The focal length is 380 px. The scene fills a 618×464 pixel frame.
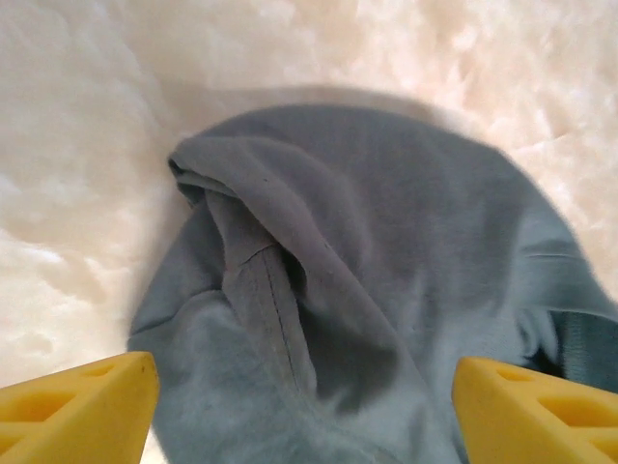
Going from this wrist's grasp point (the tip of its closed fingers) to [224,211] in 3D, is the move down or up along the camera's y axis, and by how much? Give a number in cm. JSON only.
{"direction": "up", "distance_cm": 4.4}

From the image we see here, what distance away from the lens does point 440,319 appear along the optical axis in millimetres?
159

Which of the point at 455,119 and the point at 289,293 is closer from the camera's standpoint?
the point at 289,293

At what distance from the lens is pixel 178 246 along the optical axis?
16.9 centimetres

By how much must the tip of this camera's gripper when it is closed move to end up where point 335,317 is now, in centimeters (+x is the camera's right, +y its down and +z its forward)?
(1.0, -0.7, 3.1)

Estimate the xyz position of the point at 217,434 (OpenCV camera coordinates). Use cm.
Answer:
(-3.3, 7.7, 14.5)

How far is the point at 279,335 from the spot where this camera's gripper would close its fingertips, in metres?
0.034

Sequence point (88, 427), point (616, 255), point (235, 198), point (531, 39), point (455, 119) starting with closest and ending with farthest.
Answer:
1. point (88, 427)
2. point (235, 198)
3. point (455, 119)
4. point (531, 39)
5. point (616, 255)

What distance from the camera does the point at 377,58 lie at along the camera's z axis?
230 mm

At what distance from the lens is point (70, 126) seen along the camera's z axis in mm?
169

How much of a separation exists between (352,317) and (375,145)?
9.1cm

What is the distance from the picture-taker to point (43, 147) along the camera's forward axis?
16.5cm

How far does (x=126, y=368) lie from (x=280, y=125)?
13.7 cm

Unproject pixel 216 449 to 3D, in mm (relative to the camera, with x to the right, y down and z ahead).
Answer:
(-33, 83, 146)

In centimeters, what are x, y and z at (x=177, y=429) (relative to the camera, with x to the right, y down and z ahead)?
(-4.8, 7.5, 14.6)

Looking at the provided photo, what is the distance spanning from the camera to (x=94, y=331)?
0.171 metres

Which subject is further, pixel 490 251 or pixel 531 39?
pixel 531 39

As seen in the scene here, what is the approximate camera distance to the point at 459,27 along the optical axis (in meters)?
0.255

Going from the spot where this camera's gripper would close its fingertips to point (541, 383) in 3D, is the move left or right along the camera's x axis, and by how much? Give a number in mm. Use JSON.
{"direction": "right", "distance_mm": 47}

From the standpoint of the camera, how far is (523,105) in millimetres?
275

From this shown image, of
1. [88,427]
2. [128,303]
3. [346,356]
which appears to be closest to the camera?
[88,427]

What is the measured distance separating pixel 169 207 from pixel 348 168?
8.7 cm

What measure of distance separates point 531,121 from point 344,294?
24.3 cm

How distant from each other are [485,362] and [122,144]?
0.171 meters

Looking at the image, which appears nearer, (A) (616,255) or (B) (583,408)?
(B) (583,408)

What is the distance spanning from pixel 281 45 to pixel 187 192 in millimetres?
100

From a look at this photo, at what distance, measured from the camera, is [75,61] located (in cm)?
17.1
